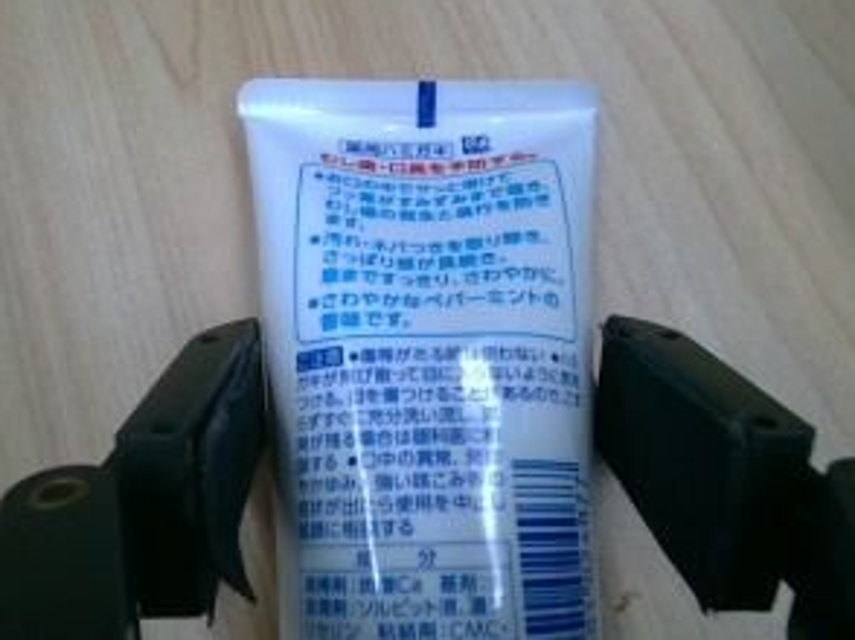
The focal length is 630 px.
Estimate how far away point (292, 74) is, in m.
0.120
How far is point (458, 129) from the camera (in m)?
0.108
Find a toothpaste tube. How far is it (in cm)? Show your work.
Pixel: (426, 391)
Edges: (269, 372), (591, 372)
Size in pixels = 591 - 269 = 322 px
Real size ≈ 4.1 cm
Depth = focal length * real size / size in pixels = 630 * 4.1 / 322 = 8.0 cm
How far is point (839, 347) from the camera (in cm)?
10.9
